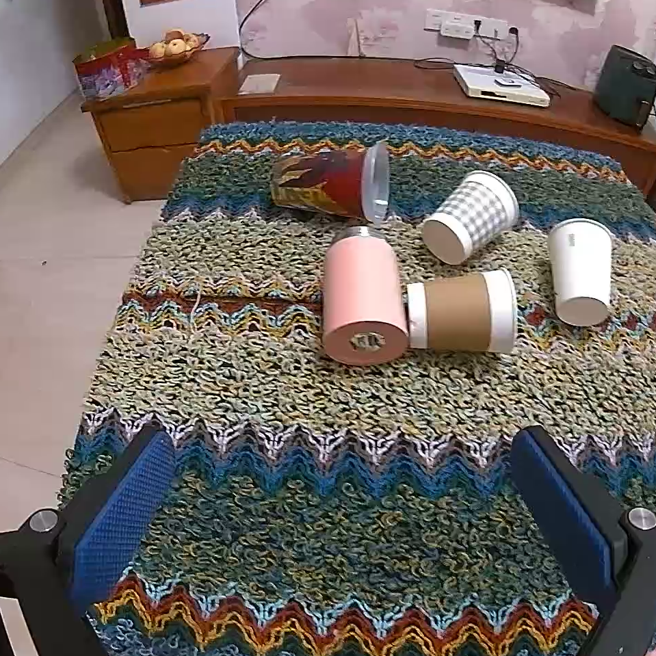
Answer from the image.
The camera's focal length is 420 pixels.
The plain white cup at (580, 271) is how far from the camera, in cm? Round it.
33 cm
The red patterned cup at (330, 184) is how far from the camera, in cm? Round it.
40 cm
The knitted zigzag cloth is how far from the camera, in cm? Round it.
26 cm
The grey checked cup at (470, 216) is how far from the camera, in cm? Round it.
37 cm
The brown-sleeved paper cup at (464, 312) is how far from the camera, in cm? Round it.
31 cm
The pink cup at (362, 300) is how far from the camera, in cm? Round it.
31 cm
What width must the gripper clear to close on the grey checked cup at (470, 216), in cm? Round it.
6 cm
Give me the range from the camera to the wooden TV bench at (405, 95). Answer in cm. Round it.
125 cm
